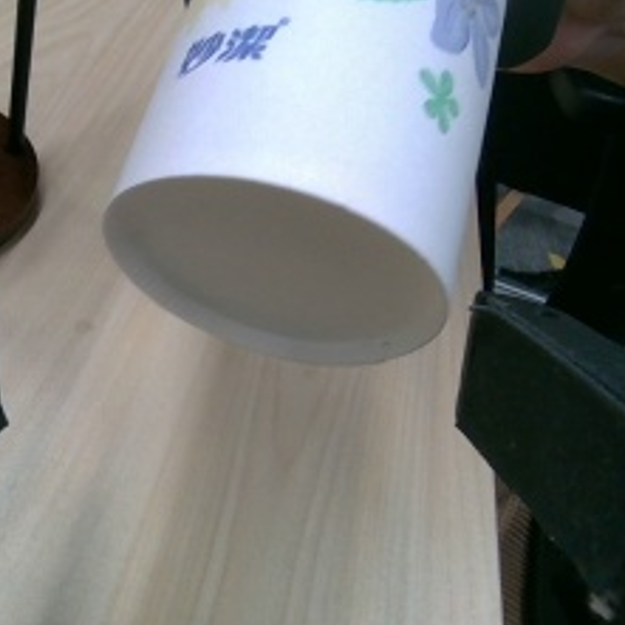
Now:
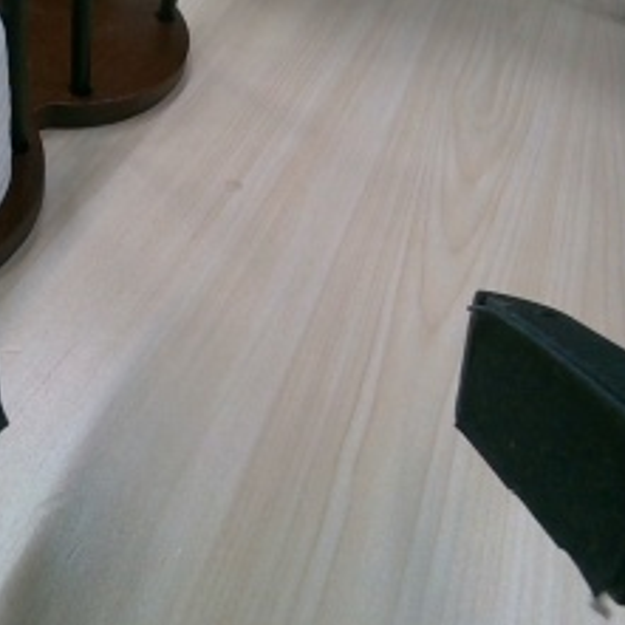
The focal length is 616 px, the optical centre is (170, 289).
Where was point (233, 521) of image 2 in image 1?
out of view
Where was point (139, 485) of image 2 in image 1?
out of view
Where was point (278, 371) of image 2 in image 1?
[125, 539]
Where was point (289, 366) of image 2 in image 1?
[138, 531]
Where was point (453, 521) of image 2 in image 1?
out of view
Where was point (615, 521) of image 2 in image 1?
on the gripper
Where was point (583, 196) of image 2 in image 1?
hidden
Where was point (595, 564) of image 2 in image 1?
on the gripper
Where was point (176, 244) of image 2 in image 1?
[20, 402]
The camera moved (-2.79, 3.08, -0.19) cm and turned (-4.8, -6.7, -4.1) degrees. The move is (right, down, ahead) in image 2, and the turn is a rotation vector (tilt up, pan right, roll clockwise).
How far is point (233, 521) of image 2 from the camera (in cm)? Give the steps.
In image 1: out of view, so can't triangulate
Depth by eye ≈ 15.0 cm
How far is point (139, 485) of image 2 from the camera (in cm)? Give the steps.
In image 1: out of view, so can't triangulate
Depth by eye ≈ 15.2 cm
